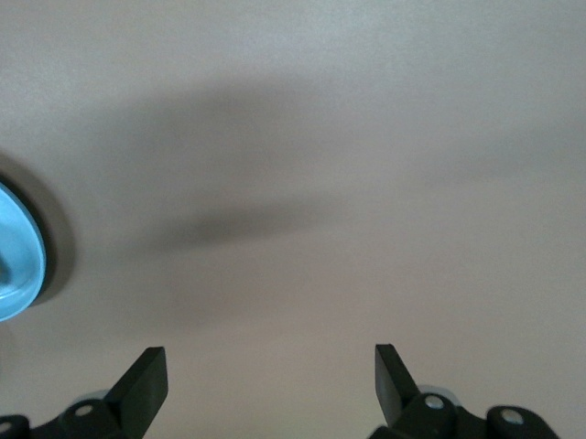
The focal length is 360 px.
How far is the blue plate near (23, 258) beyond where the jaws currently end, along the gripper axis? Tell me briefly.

That'd be 21.4 centimeters.

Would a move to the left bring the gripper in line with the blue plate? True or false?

True.

